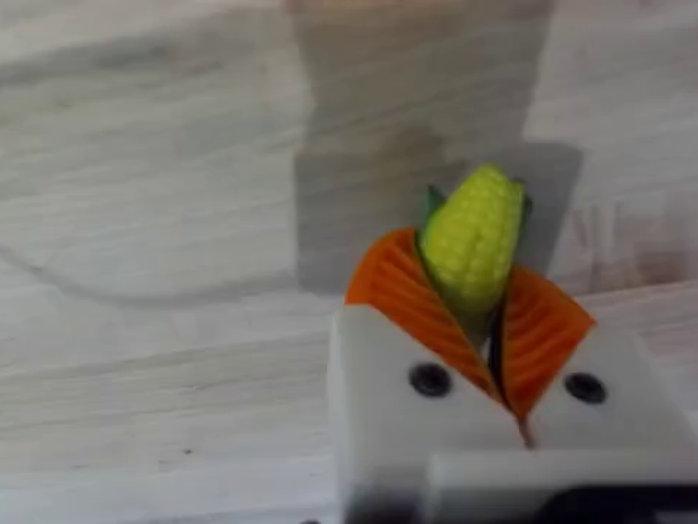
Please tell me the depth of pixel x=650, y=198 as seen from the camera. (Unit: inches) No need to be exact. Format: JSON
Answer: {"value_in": 9}
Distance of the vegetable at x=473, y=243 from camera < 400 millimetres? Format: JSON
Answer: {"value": true}
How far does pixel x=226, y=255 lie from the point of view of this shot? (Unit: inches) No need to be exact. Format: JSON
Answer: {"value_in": 9}
